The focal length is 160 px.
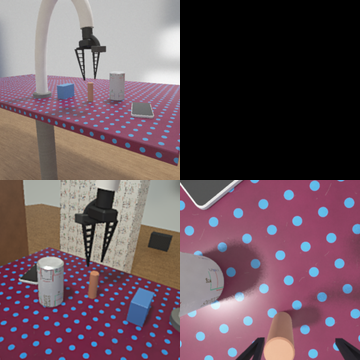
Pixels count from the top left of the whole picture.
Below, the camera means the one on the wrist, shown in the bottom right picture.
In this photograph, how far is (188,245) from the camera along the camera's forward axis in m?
0.215

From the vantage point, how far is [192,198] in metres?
0.207

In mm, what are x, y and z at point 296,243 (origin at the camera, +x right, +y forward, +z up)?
(34, 200, 33)

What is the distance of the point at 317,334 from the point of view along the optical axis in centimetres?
19.5

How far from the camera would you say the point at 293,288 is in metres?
0.199

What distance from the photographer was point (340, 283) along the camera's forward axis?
19.3 cm

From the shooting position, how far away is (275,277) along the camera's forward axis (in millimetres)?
202

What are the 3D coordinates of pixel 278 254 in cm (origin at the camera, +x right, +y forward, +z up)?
(1.2, 20.2, 2.0)

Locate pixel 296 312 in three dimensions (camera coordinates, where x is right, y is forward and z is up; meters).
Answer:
(0.035, 0.198, -0.057)

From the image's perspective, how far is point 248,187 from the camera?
0.681 feet

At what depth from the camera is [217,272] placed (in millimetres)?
192

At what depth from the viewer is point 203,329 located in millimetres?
211
